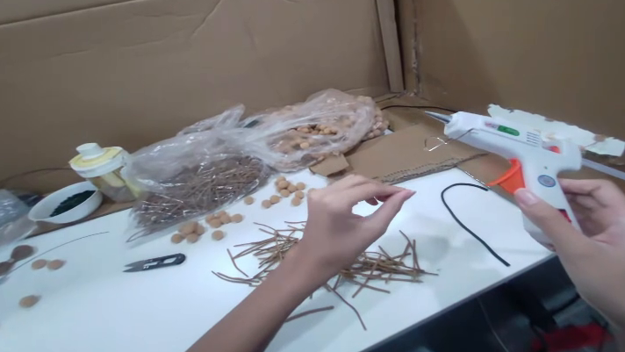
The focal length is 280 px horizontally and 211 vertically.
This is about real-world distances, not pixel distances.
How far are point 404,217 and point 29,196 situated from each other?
0.82 meters

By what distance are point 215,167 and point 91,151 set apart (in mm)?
237

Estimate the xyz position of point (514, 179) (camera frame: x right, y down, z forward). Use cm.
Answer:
(16.1, 0.3, 22.8)

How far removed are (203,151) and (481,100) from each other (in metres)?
0.59

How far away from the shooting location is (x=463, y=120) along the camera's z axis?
8.68 inches

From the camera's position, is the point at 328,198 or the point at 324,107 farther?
the point at 324,107

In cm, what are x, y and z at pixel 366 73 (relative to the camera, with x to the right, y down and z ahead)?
(14.7, -36.7, 70.3)

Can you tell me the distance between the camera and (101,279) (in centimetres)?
50.1

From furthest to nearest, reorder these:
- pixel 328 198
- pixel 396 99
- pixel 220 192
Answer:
pixel 396 99 → pixel 220 192 → pixel 328 198

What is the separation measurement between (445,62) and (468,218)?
0.43 metres

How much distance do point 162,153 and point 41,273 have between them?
0.30m

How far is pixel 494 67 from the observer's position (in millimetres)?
464

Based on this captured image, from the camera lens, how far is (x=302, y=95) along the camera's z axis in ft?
2.27

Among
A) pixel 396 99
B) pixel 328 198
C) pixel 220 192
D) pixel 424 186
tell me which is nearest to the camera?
pixel 328 198

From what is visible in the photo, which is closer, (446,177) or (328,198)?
(328,198)

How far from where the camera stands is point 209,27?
505 millimetres

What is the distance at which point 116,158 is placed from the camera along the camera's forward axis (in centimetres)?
55.8

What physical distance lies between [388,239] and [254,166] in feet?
1.01

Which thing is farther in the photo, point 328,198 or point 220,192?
point 220,192

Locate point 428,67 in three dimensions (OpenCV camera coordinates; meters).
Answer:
(0.290, -0.353, 0.630)

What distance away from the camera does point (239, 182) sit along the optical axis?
55.1cm

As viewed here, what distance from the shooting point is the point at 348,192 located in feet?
0.78

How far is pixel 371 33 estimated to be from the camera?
0.62 metres
